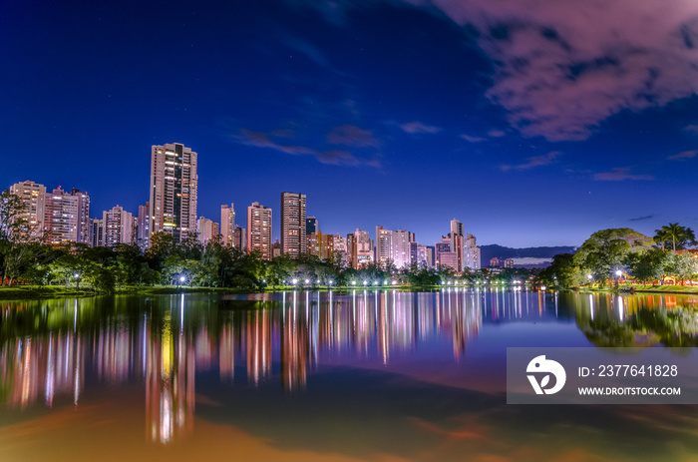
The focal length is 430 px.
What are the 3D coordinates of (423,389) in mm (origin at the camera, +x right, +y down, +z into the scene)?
(1639, 3497, 9531)

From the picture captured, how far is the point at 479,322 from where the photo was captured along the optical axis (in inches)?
933

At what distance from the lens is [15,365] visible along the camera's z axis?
1152cm

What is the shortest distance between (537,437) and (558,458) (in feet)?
2.48

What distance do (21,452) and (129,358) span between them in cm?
683

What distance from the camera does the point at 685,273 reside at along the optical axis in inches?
2141

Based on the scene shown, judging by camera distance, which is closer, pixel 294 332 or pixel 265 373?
pixel 265 373

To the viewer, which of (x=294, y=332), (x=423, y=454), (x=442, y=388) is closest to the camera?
(x=423, y=454)

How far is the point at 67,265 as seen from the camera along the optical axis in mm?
51719

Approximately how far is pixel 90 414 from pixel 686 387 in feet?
39.4

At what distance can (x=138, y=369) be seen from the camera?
1117 centimetres

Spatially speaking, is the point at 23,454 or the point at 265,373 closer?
the point at 23,454

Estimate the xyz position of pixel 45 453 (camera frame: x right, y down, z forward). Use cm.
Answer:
(-423, 310, 602)

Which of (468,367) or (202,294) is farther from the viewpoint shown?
(202,294)

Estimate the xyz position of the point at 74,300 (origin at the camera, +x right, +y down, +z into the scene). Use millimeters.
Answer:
(-26981, 6855, 42438)

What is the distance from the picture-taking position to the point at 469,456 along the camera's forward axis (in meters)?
5.91

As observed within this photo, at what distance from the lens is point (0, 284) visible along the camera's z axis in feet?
169

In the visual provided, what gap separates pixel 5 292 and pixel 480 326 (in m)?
45.6

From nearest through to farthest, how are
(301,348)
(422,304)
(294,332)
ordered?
(301,348) → (294,332) → (422,304)

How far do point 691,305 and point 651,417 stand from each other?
32.4 meters

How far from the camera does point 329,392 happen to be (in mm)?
9250

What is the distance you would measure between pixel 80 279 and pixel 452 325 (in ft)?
160

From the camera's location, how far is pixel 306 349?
14461mm
